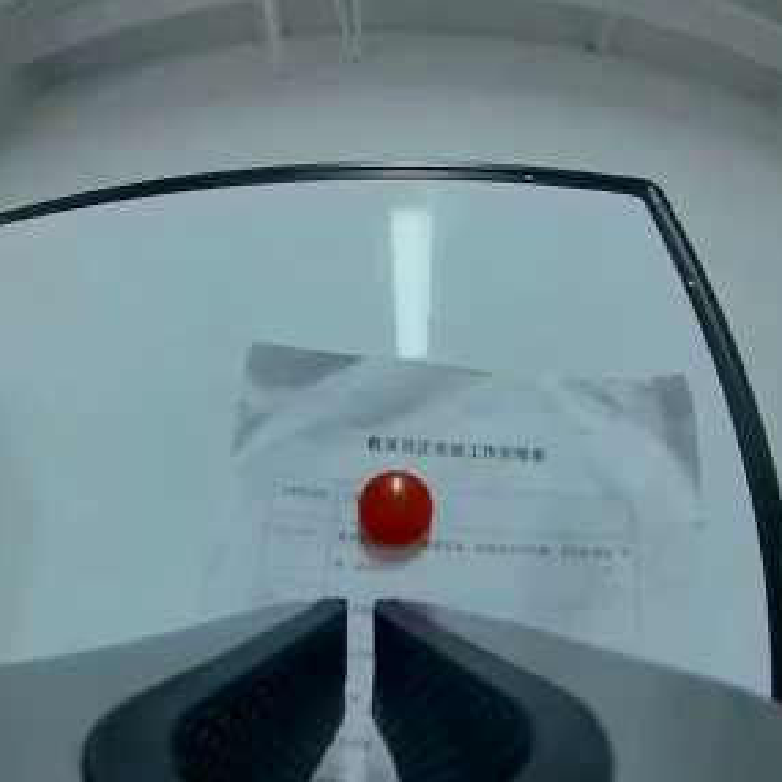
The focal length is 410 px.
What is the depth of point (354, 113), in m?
1.02
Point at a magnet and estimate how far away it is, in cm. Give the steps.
Position in the image: (395, 509)
Opposite edges: (395, 471), (395, 550)
Span in the image = 550 − 471 = 79 px
Real span ≈ 3.0 cm
Depth = focal length × real span / span in the image = 410 × 3.0 / 79 = 15.6 cm
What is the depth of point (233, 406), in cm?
18.8
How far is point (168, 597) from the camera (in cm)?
15.0
